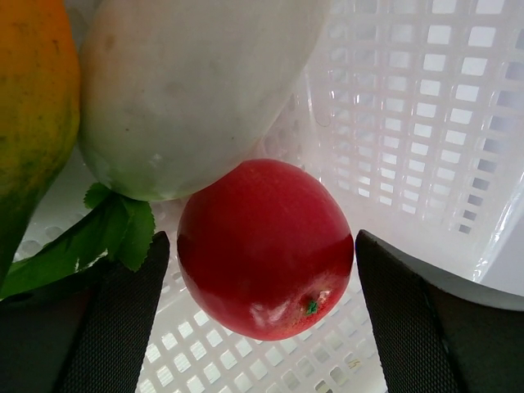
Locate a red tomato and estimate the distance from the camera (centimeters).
(264, 246), 11cm
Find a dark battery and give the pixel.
No dark battery in view, so I can't say.
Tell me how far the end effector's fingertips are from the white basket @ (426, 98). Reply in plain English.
Around 9cm to the white basket @ (426, 98).
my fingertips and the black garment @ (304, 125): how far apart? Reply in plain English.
I can't find the black garment in this picture.
